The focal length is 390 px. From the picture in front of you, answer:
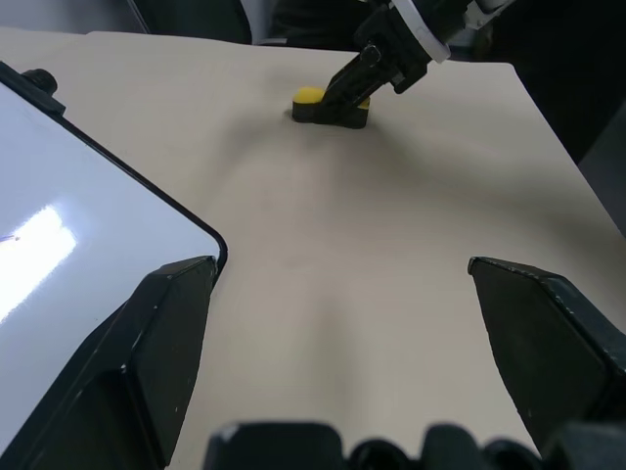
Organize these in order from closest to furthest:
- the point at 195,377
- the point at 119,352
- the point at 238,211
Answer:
1. the point at 119,352
2. the point at 195,377
3. the point at 238,211

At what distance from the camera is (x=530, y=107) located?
405 millimetres

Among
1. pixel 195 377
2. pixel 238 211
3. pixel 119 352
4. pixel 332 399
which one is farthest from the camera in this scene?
pixel 238 211

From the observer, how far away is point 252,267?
21.7cm

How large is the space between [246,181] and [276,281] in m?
0.097

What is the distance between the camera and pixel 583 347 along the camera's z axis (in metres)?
0.062

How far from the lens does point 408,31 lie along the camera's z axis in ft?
0.888

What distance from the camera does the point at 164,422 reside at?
0.221ft

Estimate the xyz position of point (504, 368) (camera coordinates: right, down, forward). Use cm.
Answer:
(4.3, 3.0, 8.5)

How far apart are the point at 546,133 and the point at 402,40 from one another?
18.5 centimetres

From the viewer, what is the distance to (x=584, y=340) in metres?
0.062

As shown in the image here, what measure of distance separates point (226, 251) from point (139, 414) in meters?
0.158

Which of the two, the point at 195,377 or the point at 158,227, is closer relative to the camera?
the point at 195,377

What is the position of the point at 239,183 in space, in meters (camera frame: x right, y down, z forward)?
(-0.053, -0.038, 0.276)

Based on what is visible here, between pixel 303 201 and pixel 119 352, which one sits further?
pixel 303 201

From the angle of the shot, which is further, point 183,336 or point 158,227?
point 158,227

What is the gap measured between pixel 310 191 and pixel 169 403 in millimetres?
218

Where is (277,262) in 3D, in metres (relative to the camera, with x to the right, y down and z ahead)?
(-0.020, 0.015, 0.221)

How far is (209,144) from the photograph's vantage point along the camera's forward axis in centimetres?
31.4

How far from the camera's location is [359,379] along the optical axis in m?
0.174

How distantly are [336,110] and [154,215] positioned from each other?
0.672 ft

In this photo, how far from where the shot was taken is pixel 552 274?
0.076m

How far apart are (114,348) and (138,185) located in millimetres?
150
